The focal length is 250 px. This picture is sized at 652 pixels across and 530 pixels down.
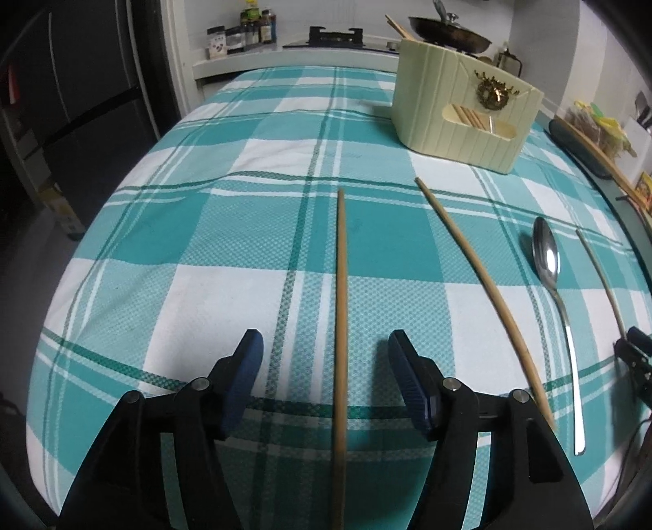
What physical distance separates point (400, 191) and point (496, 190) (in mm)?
122

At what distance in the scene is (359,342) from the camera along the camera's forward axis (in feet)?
0.416

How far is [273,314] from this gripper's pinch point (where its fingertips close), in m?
0.029

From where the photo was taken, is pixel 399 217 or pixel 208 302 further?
pixel 399 217

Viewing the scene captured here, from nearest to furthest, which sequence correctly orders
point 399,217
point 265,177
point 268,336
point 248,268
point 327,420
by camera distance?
point 327,420
point 268,336
point 248,268
point 399,217
point 265,177

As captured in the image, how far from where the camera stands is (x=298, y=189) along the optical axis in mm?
195

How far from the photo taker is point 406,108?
22.2 centimetres

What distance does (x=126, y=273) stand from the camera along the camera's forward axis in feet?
0.477

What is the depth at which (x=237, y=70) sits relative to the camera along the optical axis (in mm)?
495

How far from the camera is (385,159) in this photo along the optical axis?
0.228 meters

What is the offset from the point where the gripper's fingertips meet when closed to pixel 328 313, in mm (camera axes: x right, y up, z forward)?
(3, 11, 5)

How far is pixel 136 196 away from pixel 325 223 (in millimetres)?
199

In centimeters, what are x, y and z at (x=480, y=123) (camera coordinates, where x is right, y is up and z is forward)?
(16.5, 15.4, 19.3)

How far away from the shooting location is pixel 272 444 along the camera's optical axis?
95 mm

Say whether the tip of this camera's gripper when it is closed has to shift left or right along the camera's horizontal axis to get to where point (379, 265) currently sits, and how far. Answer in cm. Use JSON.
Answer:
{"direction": "right", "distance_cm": 3.5}

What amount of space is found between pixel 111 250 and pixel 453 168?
1.119ft

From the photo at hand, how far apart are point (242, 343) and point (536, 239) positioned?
0.736ft

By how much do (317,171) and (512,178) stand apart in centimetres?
24.7

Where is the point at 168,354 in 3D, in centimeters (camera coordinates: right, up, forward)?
(-8.7, -4.8, 11.7)

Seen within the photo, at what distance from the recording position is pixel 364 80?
17.06 inches

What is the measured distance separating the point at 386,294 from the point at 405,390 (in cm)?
6.6

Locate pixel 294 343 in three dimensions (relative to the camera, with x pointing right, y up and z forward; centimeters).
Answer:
(-1.5, -3.8, 12.5)

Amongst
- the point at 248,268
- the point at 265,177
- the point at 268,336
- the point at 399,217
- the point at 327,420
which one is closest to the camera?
the point at 327,420

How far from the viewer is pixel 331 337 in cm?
12.8

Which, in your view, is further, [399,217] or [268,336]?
[399,217]

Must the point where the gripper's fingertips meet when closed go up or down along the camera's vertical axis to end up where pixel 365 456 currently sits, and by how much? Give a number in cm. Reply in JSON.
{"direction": "down", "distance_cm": 5.2}
